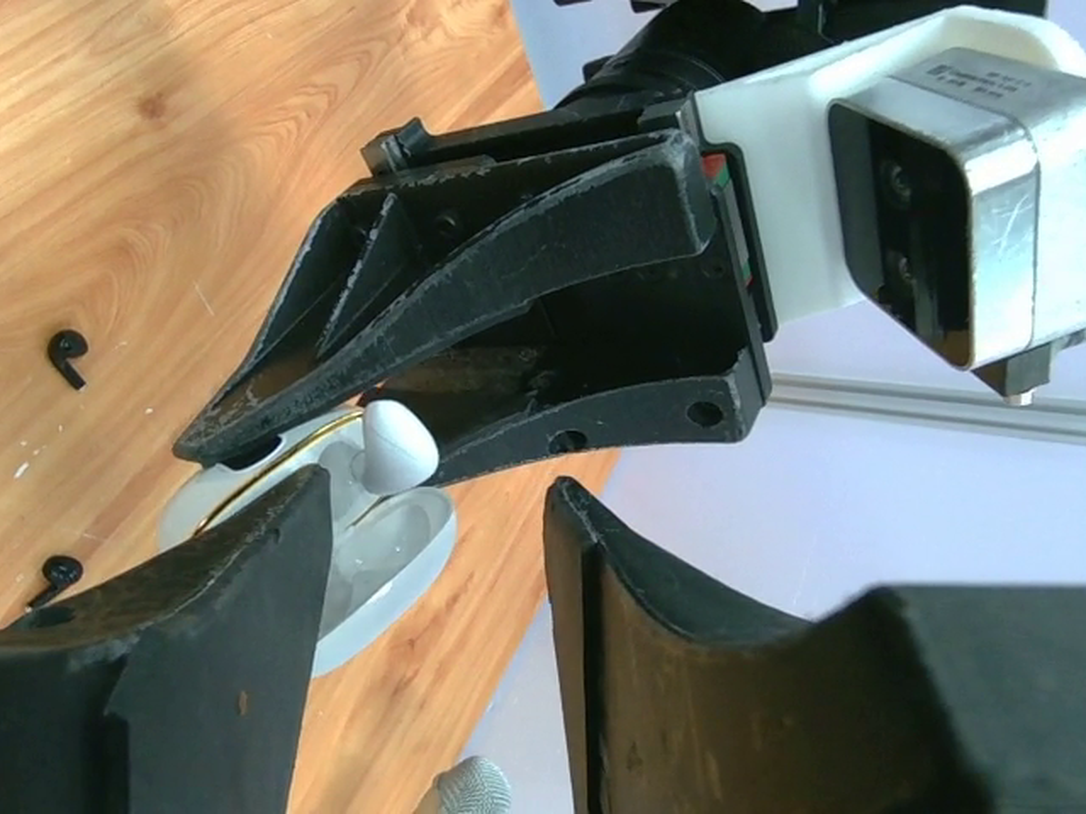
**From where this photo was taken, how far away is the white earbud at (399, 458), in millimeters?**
158 mm

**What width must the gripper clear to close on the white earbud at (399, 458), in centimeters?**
1.7 cm

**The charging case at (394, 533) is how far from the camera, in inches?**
6.2 in

